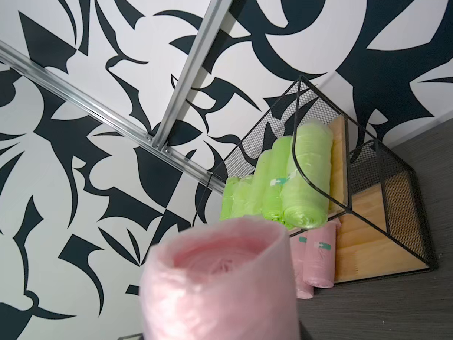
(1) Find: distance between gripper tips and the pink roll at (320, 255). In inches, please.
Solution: roughly 15.2 in
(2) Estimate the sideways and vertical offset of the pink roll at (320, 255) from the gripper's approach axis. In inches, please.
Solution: The sideways and vertical offset from the gripper's axis to the pink roll at (320, 255) is 6.2 in to the right and 8.9 in down.
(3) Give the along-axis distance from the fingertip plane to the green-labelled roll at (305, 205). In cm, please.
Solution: 17.2 cm along the approach axis.
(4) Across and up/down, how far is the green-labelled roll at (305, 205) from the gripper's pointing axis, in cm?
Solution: To center the green-labelled roll at (305, 205) on the tool axis, the gripper moves 8.3 cm to the right and 6.5 cm down.
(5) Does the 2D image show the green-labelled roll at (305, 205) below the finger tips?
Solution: No.
